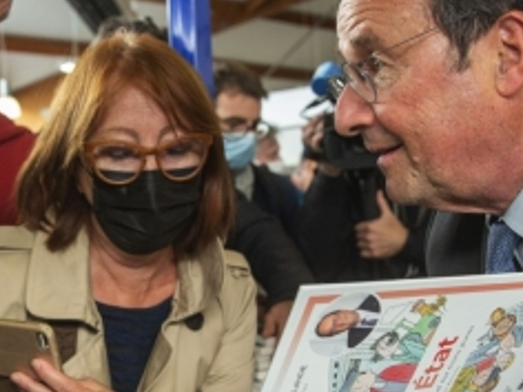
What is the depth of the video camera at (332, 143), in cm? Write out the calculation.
Edge pixels: (321, 63), (360, 171)
Actual size: about 34.0 cm
Apparent size = sqrt((360 - 321)^2 + (171 - 63)^2) = 115 px
Focal length: about 840 px
Depth = focal length * actual size / apparent size = 840 * 34.0 / 115 = 248.3 cm
